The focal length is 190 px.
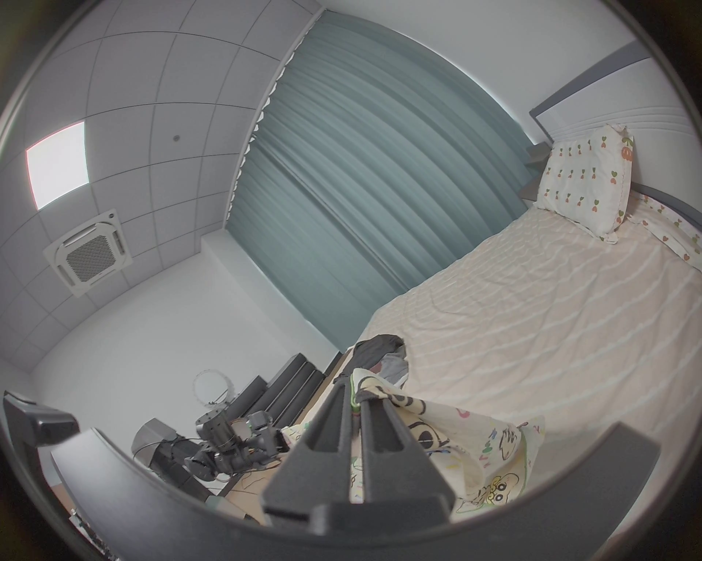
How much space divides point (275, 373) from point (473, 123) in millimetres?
3601

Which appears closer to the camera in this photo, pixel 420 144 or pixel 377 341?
pixel 377 341

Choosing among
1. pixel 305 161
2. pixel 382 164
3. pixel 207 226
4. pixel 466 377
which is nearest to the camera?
pixel 466 377

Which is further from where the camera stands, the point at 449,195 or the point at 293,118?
the point at 293,118

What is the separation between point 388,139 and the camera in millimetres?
1317

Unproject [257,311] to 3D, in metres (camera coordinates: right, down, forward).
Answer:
(-1.384, 0.463, 2.624)

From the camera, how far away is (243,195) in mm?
2298

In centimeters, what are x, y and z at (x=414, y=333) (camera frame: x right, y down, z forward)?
(34.8, 28.6, 96.9)

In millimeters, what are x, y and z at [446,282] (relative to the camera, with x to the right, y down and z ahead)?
(627, 12, 1144)

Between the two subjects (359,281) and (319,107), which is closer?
(319,107)

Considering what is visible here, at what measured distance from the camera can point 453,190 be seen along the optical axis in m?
1.31

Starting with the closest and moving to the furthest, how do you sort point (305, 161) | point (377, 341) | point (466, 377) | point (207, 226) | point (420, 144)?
point (466, 377)
point (377, 341)
point (420, 144)
point (305, 161)
point (207, 226)

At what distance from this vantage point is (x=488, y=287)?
744 millimetres

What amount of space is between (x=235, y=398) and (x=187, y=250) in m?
2.35

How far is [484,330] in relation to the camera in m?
0.58

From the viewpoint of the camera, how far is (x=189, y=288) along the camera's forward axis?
2.38m

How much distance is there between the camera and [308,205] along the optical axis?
1.95m

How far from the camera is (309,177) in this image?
177.9 cm

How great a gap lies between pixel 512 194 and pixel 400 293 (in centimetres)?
138.0

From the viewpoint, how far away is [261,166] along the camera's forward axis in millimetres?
1950

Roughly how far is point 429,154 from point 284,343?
2938 millimetres

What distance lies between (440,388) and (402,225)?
1412 mm

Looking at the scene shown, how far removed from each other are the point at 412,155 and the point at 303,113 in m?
1.16
